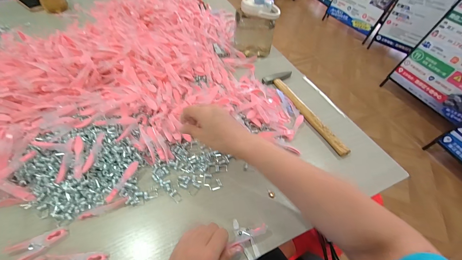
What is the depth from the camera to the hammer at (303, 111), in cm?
51.6
